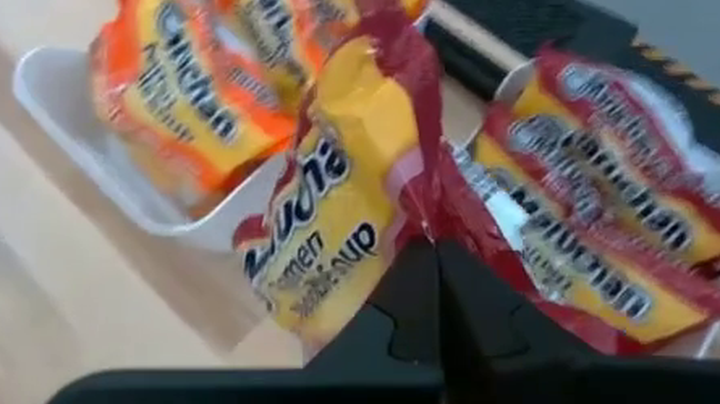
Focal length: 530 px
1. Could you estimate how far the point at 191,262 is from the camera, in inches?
12.2 inches
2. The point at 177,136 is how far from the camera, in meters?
0.247 meters
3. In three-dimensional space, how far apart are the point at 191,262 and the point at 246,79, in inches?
5.0 inches
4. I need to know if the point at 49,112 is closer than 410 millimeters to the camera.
Yes
